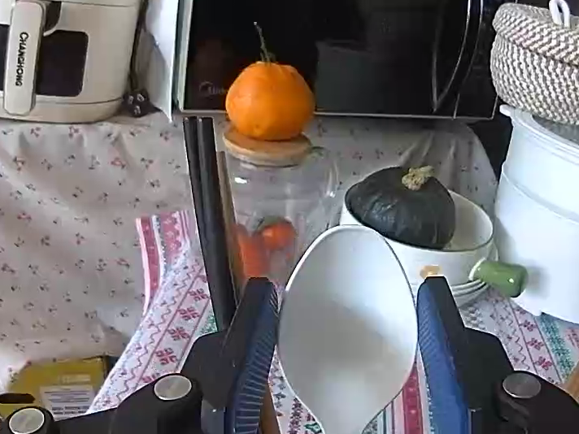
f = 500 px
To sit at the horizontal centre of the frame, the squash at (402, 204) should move left.
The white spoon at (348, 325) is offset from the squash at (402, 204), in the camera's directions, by 4.8 centimeters to the left, 0.6 centimeters down and 31.9 centimeters back.
